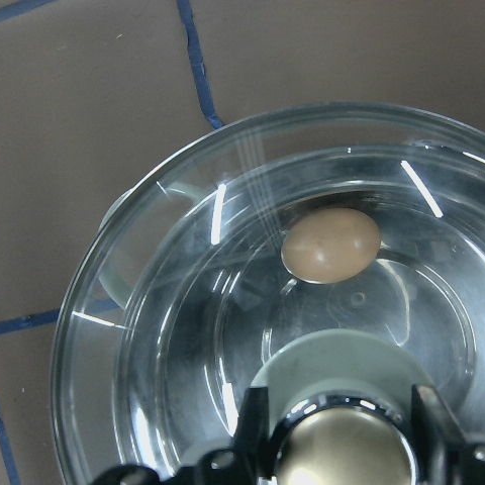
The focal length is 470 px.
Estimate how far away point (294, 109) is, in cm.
21.3
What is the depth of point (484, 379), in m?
0.271
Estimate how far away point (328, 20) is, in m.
0.322
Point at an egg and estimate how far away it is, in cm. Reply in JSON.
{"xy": [329, 245], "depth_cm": 26.0}
